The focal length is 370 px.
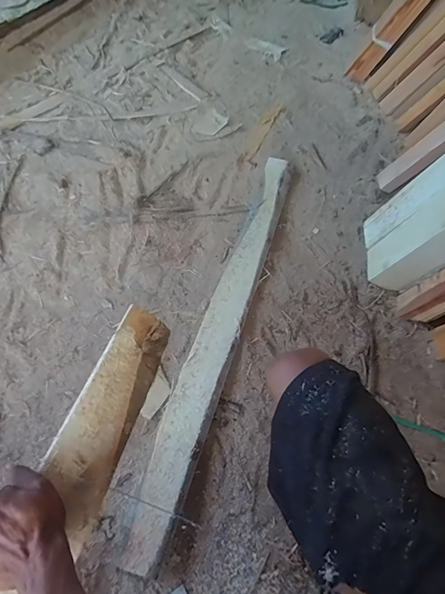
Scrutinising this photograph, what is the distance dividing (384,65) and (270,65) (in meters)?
0.496

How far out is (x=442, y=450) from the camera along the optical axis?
75.6 centimetres

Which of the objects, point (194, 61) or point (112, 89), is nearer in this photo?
point (112, 89)

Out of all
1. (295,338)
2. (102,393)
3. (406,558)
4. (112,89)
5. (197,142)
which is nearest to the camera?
(406,558)

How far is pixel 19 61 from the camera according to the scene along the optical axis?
60.43 inches

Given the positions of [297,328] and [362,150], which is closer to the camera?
[297,328]

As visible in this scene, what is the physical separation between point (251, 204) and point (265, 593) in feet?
3.053

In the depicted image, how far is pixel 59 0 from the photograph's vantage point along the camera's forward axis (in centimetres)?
185.0

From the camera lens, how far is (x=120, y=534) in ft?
2.067

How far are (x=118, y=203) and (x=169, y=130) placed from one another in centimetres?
44.0

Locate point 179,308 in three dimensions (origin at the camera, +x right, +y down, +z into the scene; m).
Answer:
(-0.106, 0.029, 0.918)

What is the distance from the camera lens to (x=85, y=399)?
49.6 centimetres

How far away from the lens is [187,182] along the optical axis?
119.6 cm

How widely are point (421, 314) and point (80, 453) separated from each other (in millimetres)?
788

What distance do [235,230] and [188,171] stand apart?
0.313 metres

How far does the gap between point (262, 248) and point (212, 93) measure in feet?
2.998

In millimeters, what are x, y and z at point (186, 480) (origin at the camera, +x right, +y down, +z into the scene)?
(-66, 335, 673)

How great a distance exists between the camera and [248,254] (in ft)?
3.256

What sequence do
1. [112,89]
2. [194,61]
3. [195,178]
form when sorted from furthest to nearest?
[194,61]
[112,89]
[195,178]

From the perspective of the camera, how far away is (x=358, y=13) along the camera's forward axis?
6.575 feet

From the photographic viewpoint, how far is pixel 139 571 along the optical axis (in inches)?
23.41

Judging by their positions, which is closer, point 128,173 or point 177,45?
point 128,173

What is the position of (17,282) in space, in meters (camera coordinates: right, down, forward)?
(-0.527, -0.037, 0.950)
